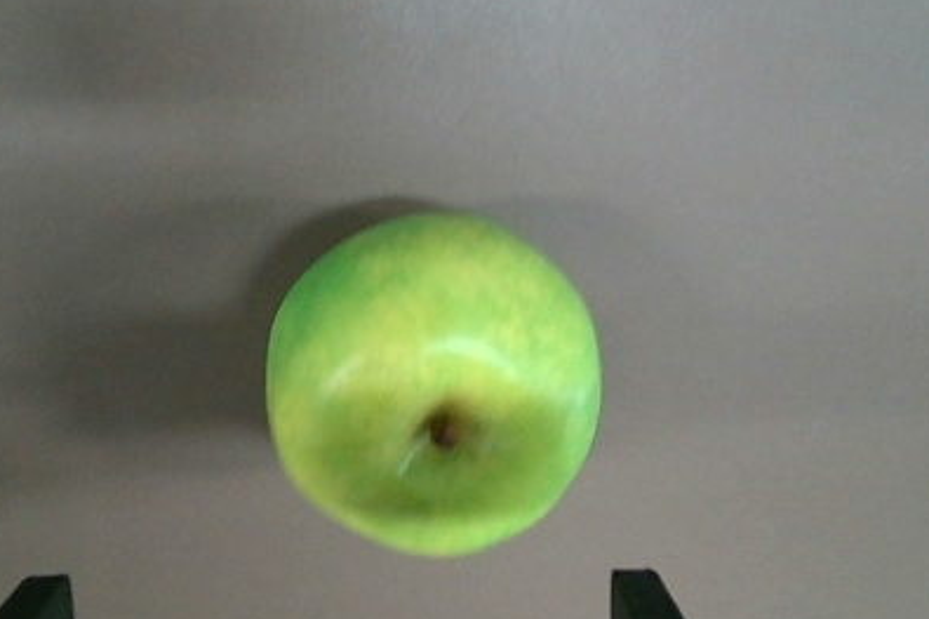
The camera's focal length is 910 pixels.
Operator: Hey, how wide's the green apple near (436, 387) in cm?
Robot: 7.8 cm.
Operator: What's the z-distance of the green apple near (436, 387) from the camera in cm?
Robot: 20.1 cm.
